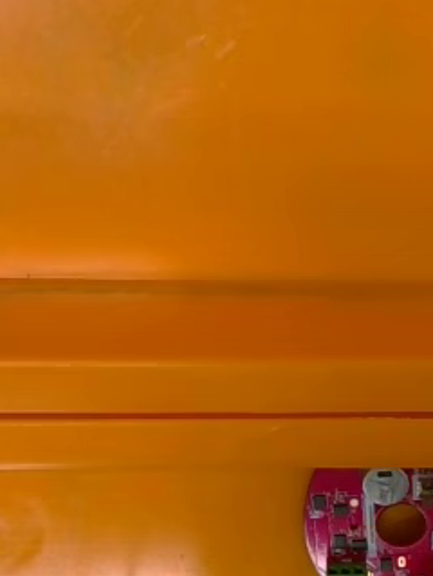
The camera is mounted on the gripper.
- Looking at this photo, what's the depth of the point at (244, 179)? (Unit: inches)
- Approximately 9.3 in.
- The point at (257, 553) is how far from the camera? (Unit: inches)
- Approximately 10.6 in.
- For this image, determine the depth of the point at (154, 31). (Unit: inches)
- Approximately 8.9 in.
- Would the point at (42, 22) be farther from the viewpoint than the point at (386, 387)?
- Yes.
- The point at (27, 194) is how far from the camera? (Unit: inches)
- Approximately 9.3 in.
- From where this photo was taken, how far away is the point at (213, 280)? (Unit: inches)
- Approximately 9.5 in.
- how far is the point at (27, 194) from the point at (244, 179) in real life
(Unit: inches)
- Approximately 2.7 in.
